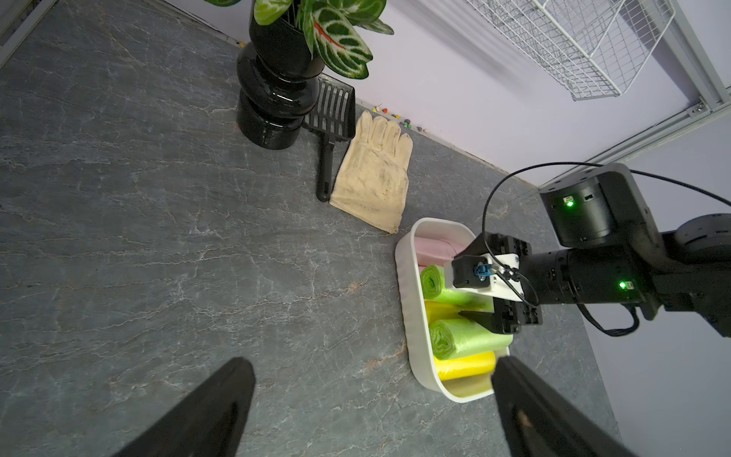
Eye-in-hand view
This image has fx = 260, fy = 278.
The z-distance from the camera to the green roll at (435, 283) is 14 inches.
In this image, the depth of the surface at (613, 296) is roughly 9 inches.
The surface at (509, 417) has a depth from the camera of 3 inches.
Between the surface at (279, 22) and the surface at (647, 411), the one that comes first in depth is the surface at (279, 22).
